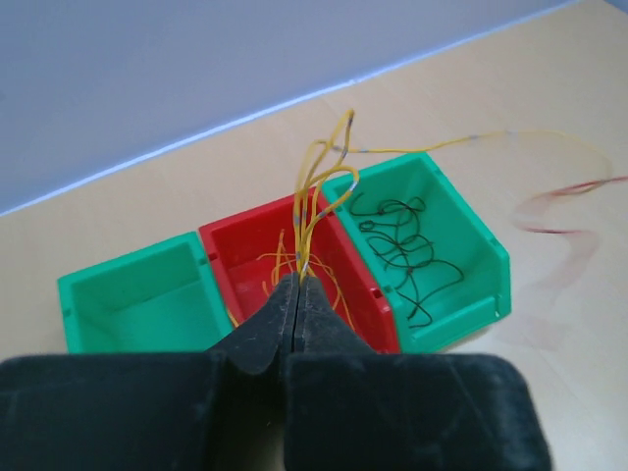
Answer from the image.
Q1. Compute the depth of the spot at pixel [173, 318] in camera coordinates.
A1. About 382 millimeters

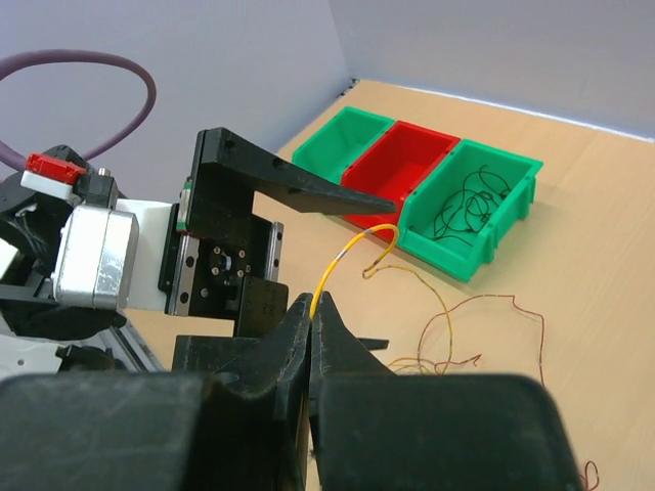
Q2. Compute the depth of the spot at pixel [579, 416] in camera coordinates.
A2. About 405 millimeters

